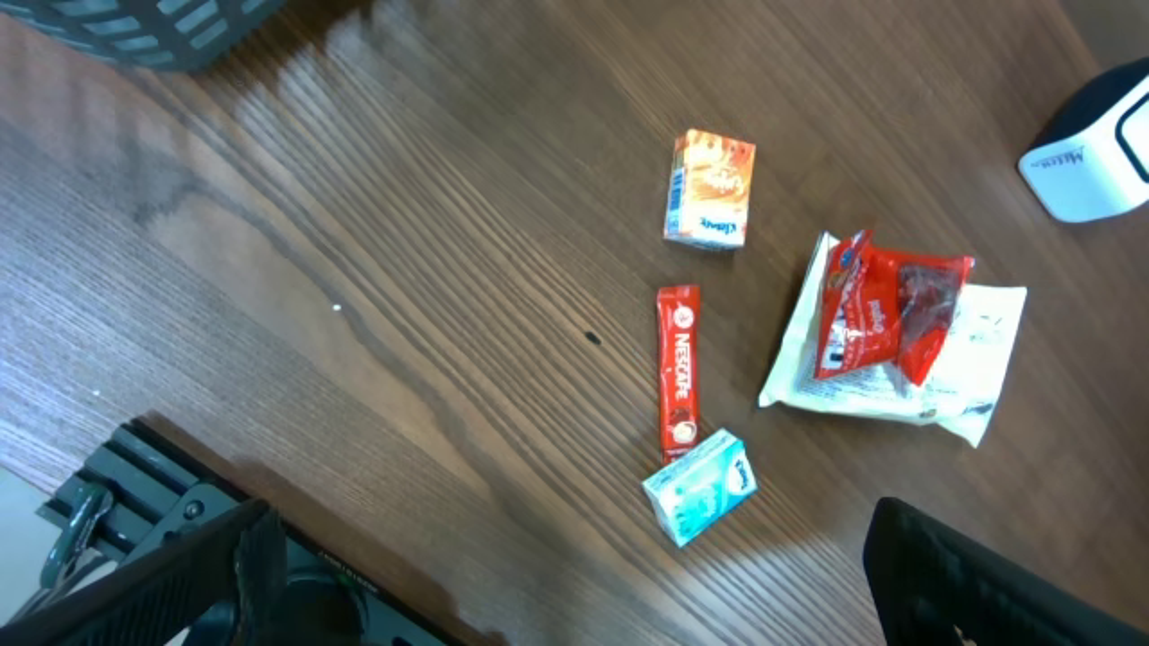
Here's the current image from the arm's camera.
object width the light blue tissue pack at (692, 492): 5 centimeters
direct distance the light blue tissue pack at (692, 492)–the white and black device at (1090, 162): 43 centimeters
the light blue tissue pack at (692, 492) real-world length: 8 centimeters
